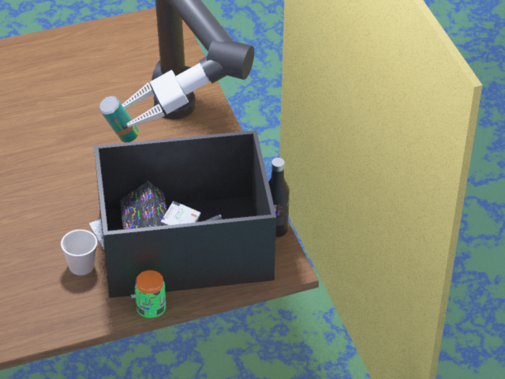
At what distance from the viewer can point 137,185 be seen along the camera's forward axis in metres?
3.630

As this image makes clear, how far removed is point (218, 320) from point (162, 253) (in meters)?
1.275

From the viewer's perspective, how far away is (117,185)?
3620 millimetres

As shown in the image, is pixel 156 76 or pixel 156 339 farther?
pixel 156 339

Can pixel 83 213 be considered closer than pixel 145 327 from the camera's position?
No

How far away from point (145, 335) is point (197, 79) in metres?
1.288

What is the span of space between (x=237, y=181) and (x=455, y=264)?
1.370 metres

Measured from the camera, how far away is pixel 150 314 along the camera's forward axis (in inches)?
134.47

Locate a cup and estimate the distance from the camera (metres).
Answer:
(80,251), 3.552 metres

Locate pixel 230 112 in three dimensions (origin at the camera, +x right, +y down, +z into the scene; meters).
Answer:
(-0.061, -0.209, 3.948)

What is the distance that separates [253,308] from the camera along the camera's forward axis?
4671 mm

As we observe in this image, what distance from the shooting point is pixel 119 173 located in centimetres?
359.2

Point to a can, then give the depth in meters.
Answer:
(118,118), 3.535 meters

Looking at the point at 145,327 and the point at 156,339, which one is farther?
the point at 156,339

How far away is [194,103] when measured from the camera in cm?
393.7

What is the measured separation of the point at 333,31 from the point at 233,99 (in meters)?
1.363

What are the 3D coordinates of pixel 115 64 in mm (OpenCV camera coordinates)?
(-385, -352, 4086)

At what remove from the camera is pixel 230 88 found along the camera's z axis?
543.2 cm

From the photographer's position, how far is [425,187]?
365.0 cm
